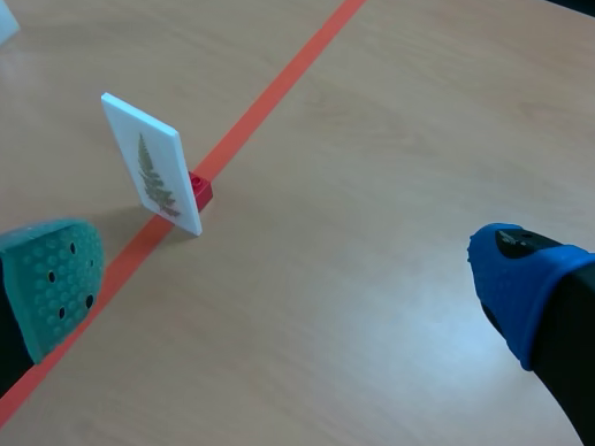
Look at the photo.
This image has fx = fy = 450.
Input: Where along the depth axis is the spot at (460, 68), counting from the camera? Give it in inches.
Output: It's about 18.5 in away.
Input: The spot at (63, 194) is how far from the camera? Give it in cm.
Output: Somewhere near 39.0 cm.
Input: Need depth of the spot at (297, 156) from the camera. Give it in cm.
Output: Close to 41.0 cm.
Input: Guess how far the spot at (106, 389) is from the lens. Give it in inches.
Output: 12.2 in or so.
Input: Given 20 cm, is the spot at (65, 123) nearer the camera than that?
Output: No
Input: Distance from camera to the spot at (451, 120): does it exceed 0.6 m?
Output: No
